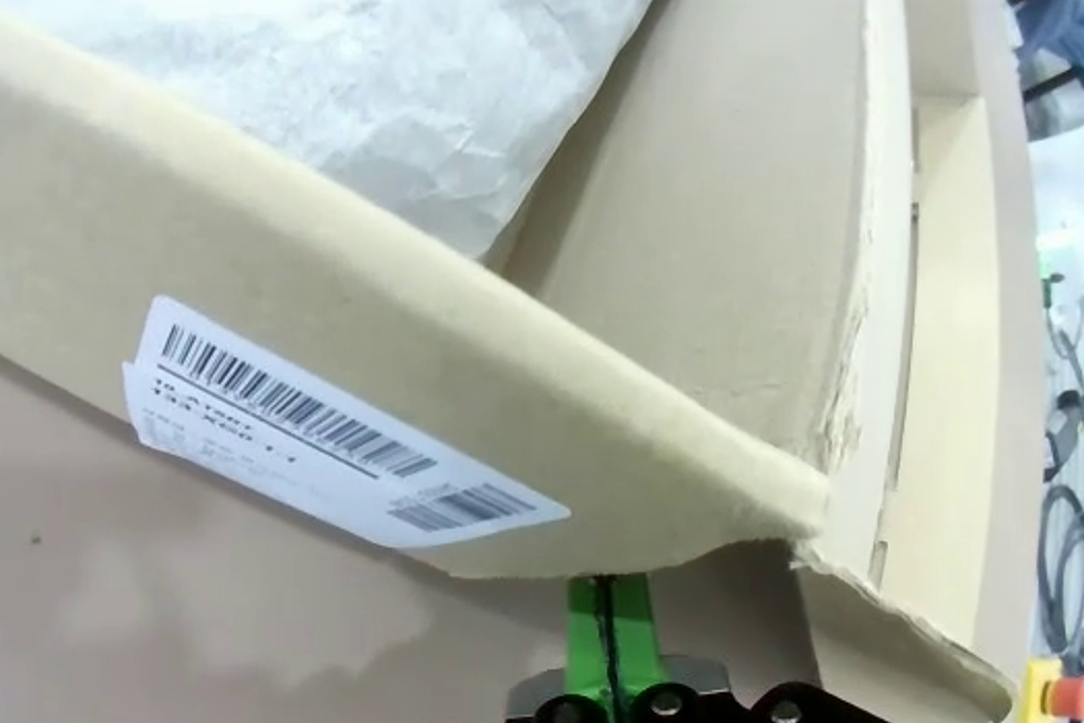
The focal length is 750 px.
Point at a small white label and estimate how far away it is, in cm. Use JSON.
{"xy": [215, 401], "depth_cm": 8.5}
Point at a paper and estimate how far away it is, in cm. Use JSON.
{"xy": [422, 63], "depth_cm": 11.0}
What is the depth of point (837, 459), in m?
0.076
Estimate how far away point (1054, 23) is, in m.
1.637
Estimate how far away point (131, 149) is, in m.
0.051
